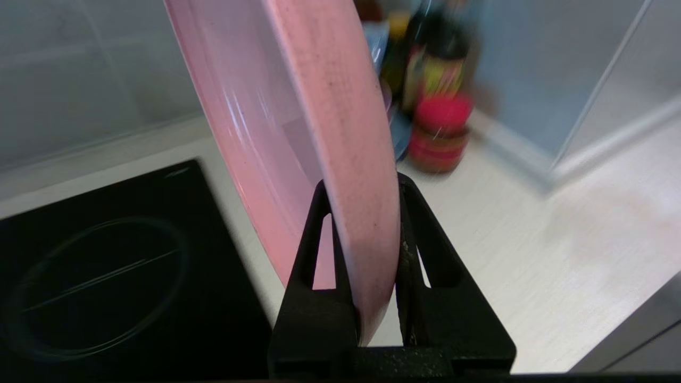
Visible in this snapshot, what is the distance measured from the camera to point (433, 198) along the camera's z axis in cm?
50.8

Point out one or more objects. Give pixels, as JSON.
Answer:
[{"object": "black hob", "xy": [106, 276]}, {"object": "pink plate", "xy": [298, 106]}]
